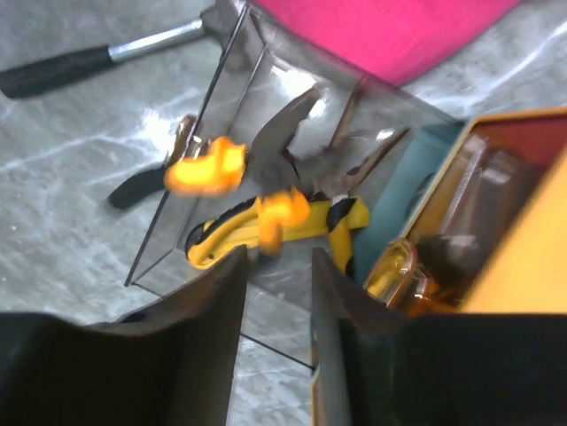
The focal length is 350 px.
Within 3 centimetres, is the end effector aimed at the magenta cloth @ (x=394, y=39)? no
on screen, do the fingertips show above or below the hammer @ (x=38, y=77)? In the shot, the fingertips are below the hammer @ (x=38, y=77).
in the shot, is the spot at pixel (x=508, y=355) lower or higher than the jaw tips The spot at pixel (x=508, y=355) is lower in the shot.
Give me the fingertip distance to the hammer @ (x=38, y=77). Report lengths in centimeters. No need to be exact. Looks like 21 centimetres.
